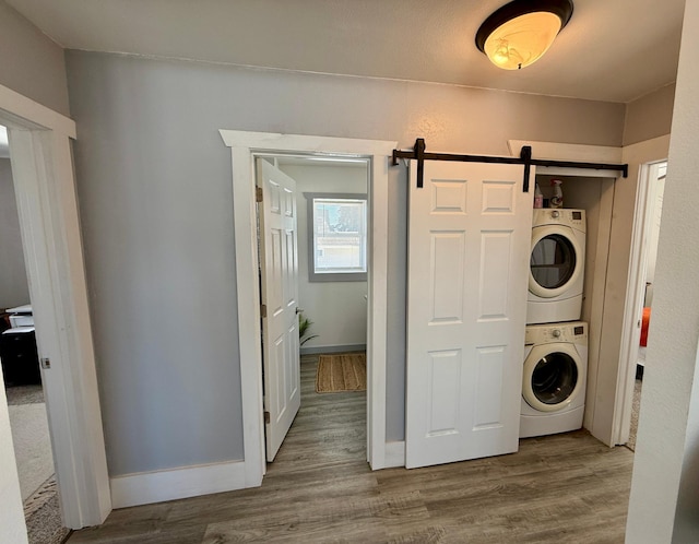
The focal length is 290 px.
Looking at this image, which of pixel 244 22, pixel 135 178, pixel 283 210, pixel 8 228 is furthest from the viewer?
pixel 8 228

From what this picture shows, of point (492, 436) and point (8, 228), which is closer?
point (492, 436)

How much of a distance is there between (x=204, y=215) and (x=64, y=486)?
5.04 feet

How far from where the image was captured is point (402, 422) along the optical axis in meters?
1.91

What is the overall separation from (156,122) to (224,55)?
18.8 inches

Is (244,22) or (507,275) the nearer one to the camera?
(244,22)

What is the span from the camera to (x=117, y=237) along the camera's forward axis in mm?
1517

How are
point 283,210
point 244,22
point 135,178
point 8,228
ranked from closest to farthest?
point 244,22 < point 135,178 < point 283,210 < point 8,228

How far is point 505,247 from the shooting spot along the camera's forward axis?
6.03ft

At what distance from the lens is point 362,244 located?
3.87 meters

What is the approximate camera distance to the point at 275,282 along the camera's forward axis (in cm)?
200

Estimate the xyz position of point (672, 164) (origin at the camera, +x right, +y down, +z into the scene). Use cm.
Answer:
(74, -25, 68)

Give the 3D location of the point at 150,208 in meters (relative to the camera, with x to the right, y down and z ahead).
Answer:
(-1.04, -0.33, 1.53)

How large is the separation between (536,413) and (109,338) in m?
2.80

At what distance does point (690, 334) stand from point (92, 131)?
2.31m

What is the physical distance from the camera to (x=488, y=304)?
1.87m

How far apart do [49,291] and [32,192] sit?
44 centimetres

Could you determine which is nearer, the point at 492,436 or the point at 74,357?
the point at 74,357

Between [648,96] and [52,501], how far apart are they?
4.25 m

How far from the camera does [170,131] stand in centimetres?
150

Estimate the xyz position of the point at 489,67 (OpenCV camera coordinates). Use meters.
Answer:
(0.73, -1.07, 1.53)

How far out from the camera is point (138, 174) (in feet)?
4.92

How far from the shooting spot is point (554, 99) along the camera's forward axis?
1857 mm
